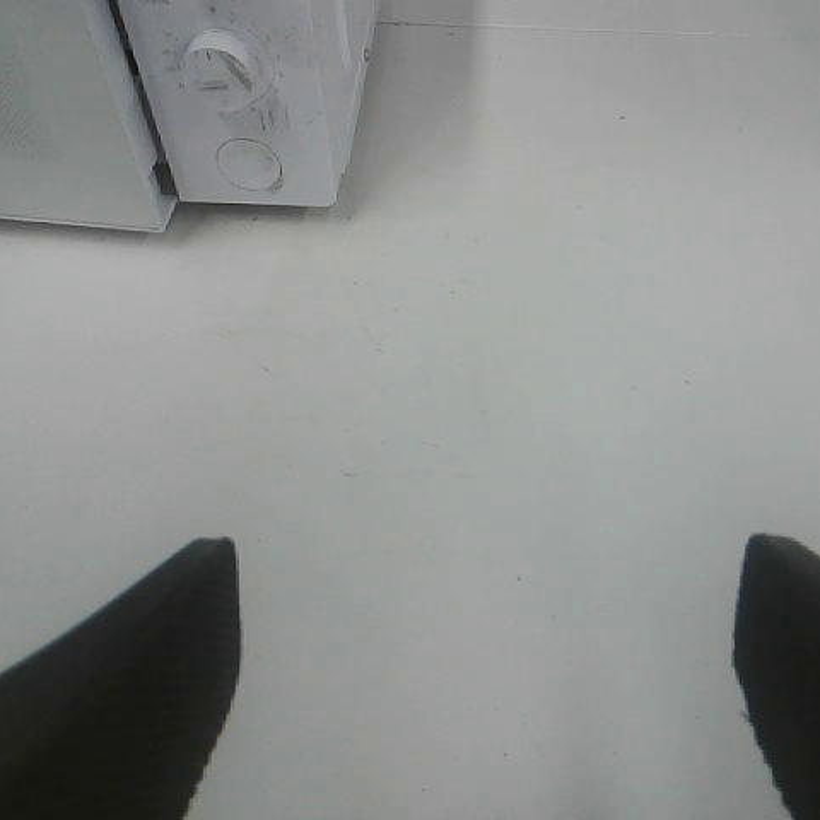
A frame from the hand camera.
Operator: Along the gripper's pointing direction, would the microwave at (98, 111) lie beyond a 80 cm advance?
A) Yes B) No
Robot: B
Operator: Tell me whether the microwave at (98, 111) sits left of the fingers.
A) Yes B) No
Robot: A
